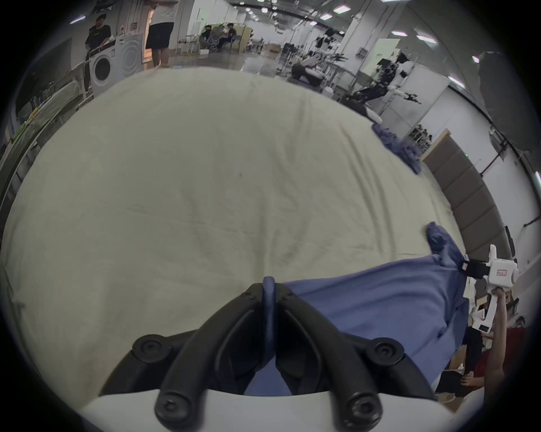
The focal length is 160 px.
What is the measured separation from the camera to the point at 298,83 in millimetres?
2534

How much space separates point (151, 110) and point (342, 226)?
42.7 cm

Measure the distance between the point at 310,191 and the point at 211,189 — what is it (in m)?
0.133

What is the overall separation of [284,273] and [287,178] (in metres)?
0.129

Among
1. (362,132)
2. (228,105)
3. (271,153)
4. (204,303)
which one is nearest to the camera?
(204,303)

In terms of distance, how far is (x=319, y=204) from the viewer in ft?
0.701

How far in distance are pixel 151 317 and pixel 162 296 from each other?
0.024 metres

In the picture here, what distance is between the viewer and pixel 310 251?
0.570 ft

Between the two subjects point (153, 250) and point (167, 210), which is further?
point (167, 210)

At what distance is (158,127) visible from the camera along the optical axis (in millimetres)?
205

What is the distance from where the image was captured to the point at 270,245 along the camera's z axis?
0.536 feet

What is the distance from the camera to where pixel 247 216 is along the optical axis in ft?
0.563

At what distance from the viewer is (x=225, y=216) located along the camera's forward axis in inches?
6.46

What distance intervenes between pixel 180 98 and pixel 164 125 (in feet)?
0.454

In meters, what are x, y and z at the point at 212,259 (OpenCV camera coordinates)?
(-0.054, 0.040, 0.139)

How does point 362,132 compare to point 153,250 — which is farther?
point 362,132

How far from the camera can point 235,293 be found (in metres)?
0.129

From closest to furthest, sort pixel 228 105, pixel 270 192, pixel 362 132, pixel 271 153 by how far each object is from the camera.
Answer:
pixel 270 192
pixel 271 153
pixel 228 105
pixel 362 132

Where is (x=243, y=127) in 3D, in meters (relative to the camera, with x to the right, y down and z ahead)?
(-0.050, -0.160, 0.256)

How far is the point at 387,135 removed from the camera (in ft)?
1.714

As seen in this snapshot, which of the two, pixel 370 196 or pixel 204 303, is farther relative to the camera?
pixel 370 196

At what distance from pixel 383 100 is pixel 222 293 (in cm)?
408.9

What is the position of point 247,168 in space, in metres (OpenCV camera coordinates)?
(-0.031, -0.066, 0.208)
